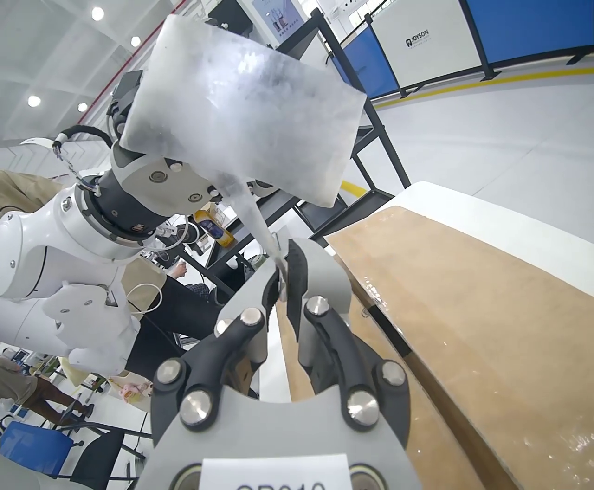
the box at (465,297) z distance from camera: 0.19 meters.
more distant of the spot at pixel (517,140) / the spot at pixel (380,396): The spot at pixel (517,140).
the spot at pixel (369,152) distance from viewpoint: 2.35 meters.
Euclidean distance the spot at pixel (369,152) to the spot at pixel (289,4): 2.50 meters.
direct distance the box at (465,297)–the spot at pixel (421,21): 3.18 meters.
